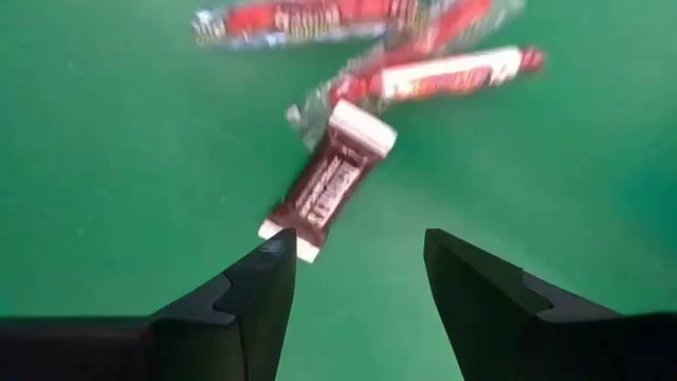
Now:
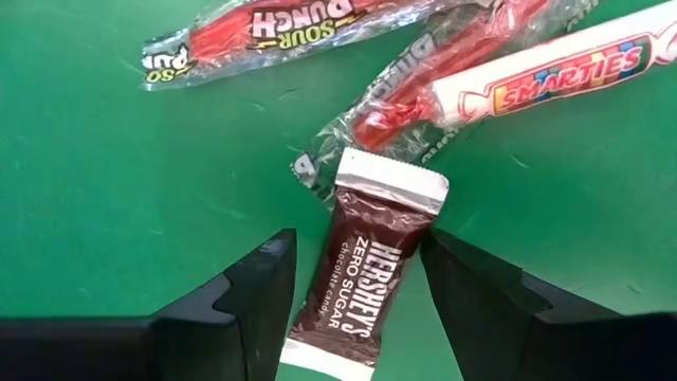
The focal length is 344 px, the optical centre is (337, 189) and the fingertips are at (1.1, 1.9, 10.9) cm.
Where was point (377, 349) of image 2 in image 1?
[324, 237]
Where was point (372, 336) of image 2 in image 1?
[324, 227]
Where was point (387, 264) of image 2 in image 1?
[348, 177]
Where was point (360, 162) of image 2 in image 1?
[347, 111]
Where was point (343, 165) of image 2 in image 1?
[337, 111]
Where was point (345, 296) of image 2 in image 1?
[316, 194]
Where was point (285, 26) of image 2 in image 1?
[295, 20]
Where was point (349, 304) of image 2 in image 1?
[317, 200]
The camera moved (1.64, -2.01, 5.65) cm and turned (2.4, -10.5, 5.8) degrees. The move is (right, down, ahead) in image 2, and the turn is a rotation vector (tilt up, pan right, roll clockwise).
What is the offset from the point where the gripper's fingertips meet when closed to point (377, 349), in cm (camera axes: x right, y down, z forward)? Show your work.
Match in image 1: (324, 237)
Lens distortion: small
Without the rotation = (324, 237) rotated by (-2.4, 10.5, -5.8) degrees = (393, 250)
Disparity in y = 250 - 349 = -99 px
Pixels from centre = 250 - 189 = 61 px
Depth = (focal length × move down - pixels from centre × move ahead) / disparity = (344 × (-2.01) - 61 × 5.65) / (-99) = (-691.44 - 344.65) / (-99) = -1036.09 / (-99) = 10.5 cm
Right of the camera = (x - centre x) × depth / focal length = (377 - 337) × 10.5 / 344 = 1.2 cm
Down from the camera = (y - centre y) × depth / focal length = (349 - 189) × 10.5 / 344 = 4.9 cm
Offset = (right, down, depth) - fingertips = (1.2, 4.9, 10.5) - (1.1, 1.9, 10.9) = (0.1, 3.0, -0.4) cm
Would closing now pinch that exact spot? no
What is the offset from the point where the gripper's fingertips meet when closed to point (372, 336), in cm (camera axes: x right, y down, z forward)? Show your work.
Match in image 1: (324, 227)
Lens distortion: small
Without the rotation = (324, 227) rotated by (-2.4, 10.5, -5.8) degrees = (392, 240)
Disparity in y = 240 - 336 = -96 px
Pixels from centre = 240 - 189 = 51 px
Depth = (focal length × move down - pixels from centre × move ahead) / disparity = (344 × (-2.01) - 51 × 5.65) / (-96) = (-691.44 - 288.15) / (-96) = -979.59 / (-96) = 10.2 cm
Right of the camera = (x - centre x) × depth / focal length = (372 - 337) × 10.2 / 344 = 1.0 cm
Down from the camera = (y - centre y) × depth / focal length = (336 - 189) × 10.2 / 344 = 4.4 cm
Offset = (right, down, depth) - fingertips = (1.0, 4.4, 10.2) - (1.1, 1.9, 10.9) = (-0.1, 2.5, -0.7) cm
Would closing now pinch that exact spot? no
